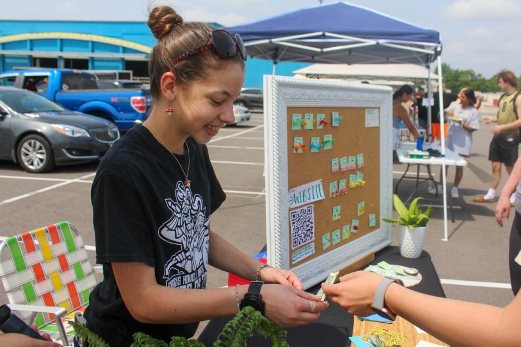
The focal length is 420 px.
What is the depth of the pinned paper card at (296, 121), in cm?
180.4
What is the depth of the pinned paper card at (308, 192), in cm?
188.4
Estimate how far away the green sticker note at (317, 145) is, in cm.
193.0
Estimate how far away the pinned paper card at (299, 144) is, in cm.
182.0
